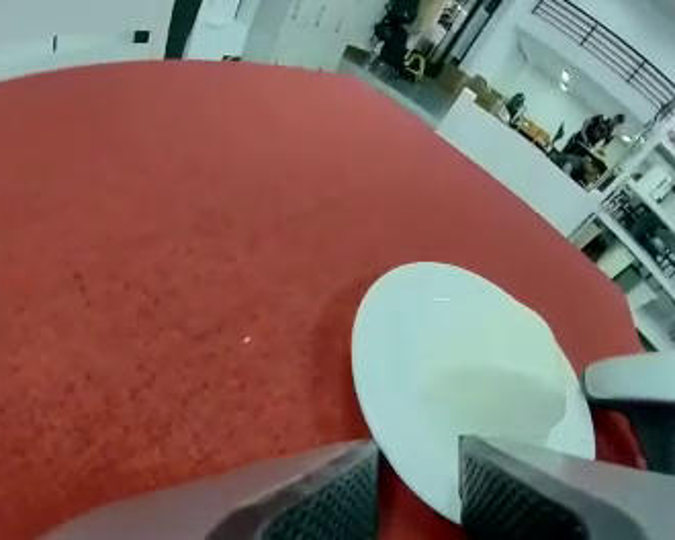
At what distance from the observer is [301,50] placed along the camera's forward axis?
8.433 ft

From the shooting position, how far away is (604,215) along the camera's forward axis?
6.334 ft

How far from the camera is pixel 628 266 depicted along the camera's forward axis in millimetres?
1967

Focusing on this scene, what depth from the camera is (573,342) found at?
0.697ft

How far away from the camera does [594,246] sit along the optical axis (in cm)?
216.0
